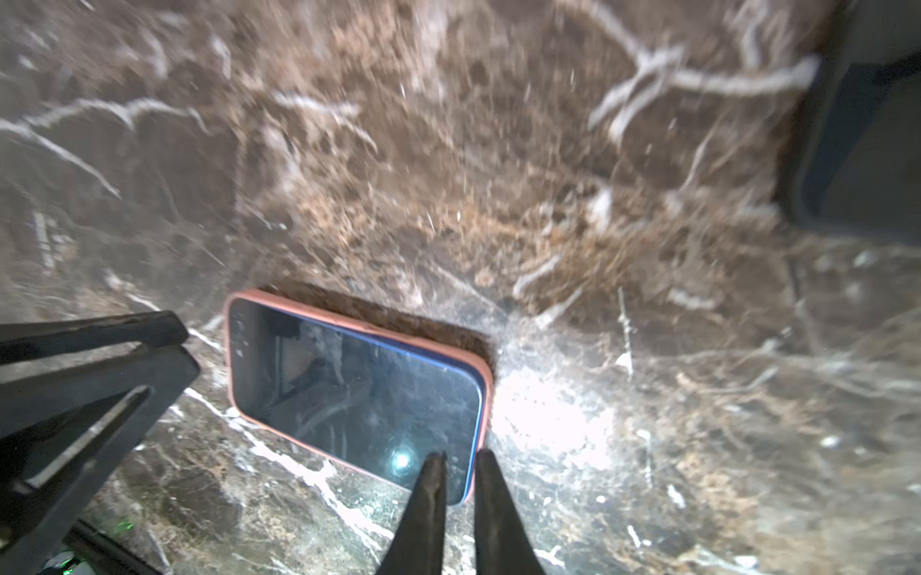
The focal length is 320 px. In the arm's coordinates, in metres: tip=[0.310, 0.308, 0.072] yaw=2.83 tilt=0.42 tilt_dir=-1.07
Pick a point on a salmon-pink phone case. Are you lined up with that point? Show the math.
Salmon-pink phone case: at (455, 356)
Going straight down, the gripper lands at: (492, 388)
Gap right in the picture ≈ -0.016 m
Gap up in the picture ≈ 0.012 m
Picture right, in the arm's axes = (cos(yaw), sin(yaw)) = (cos(2.83), sin(2.83)) = (-0.952, 0.307)
Picture up, in the arm's axes = (-sin(yaw), cos(yaw)) = (-0.307, -0.952)
Move = gap right · picture right + gap up · picture up = -0.016 · (-0.952, 0.307) + 0.012 · (-0.307, -0.952) = (0.012, -0.016) m
Target = tip + move = (0.310, 0.308) + (0.012, -0.016) = (0.322, 0.292) m
Length of the move = √(0.012² + (-0.016)²) = 0.02000 m
Lined up (within 0.02 m)? 0.02000 ≥ 0.02, so no
